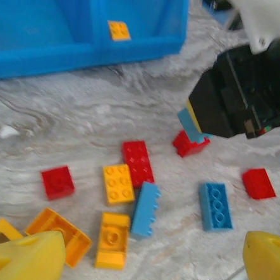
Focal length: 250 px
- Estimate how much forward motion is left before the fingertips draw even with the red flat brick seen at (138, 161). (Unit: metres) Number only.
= 0.223
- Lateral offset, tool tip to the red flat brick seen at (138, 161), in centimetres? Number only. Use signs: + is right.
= -2.0
